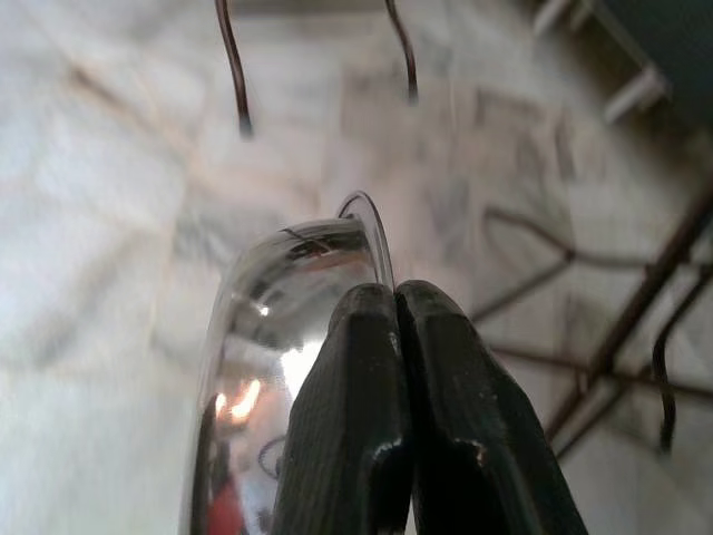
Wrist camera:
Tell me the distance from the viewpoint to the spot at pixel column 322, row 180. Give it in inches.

36.3 in

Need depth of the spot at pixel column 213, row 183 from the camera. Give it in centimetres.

84.0 cm

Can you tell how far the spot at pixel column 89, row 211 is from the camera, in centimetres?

75.1 cm

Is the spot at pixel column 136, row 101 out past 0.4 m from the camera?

yes

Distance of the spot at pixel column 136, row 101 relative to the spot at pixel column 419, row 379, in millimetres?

966 mm

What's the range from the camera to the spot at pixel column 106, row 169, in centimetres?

79.1 cm

